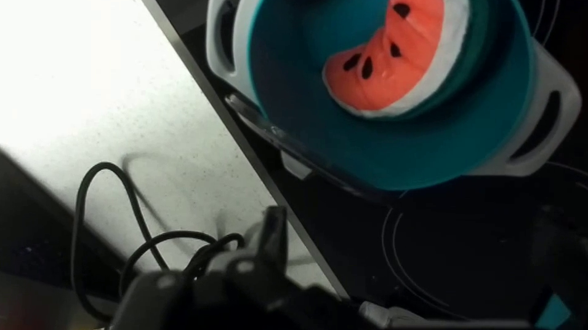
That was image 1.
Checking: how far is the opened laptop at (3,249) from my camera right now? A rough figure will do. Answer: 0.51 metres.
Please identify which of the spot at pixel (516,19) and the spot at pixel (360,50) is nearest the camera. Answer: The spot at pixel (516,19).
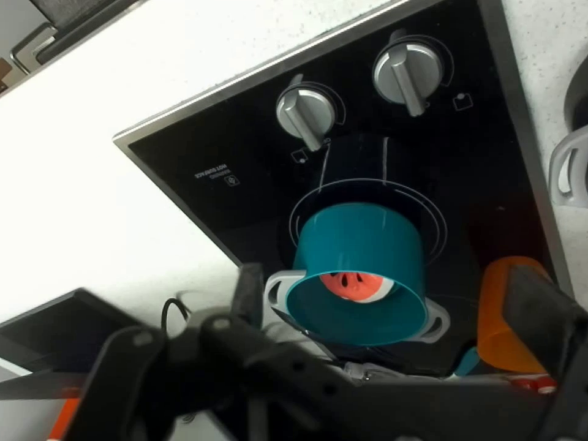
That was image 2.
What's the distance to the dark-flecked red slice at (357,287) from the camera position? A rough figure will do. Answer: 0.39 metres.
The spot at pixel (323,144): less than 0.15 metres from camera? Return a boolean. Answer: False
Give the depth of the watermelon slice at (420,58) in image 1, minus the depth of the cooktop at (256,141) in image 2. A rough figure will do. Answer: -0.16 metres.
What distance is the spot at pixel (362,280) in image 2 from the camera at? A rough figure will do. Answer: 0.38 metres.
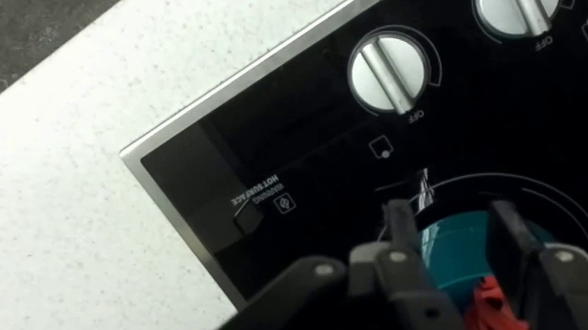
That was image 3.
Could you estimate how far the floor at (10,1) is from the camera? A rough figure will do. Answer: 1.31 metres.
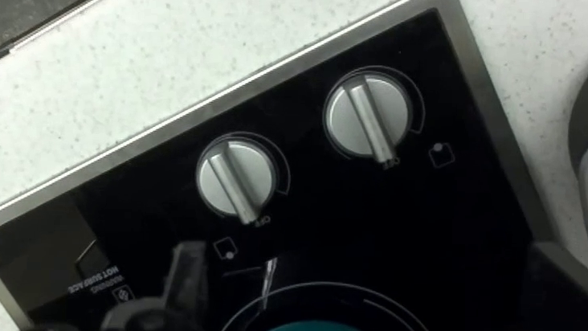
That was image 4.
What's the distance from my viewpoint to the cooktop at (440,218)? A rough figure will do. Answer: 0.32 metres.
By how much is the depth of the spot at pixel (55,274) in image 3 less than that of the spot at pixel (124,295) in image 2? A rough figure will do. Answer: 0.22 metres.
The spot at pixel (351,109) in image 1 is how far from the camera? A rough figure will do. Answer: 0.23 metres.
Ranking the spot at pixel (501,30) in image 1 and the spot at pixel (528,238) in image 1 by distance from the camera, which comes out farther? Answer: The spot at pixel (528,238) in image 1.
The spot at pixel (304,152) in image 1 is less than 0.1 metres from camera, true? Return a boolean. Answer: False
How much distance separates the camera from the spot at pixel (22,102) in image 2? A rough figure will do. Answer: 0.37 metres.
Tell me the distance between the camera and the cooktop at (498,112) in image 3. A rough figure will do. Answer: 0.27 metres.
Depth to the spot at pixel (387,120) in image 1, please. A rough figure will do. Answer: 0.23 metres.
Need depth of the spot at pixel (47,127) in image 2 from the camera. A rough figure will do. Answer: 0.38 metres.
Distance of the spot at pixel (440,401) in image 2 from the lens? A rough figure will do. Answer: 0.09 metres.
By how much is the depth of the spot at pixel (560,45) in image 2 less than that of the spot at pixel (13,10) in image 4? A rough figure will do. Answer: 0.92 metres.
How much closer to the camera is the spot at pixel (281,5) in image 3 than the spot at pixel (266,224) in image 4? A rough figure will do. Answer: 0.04 metres.
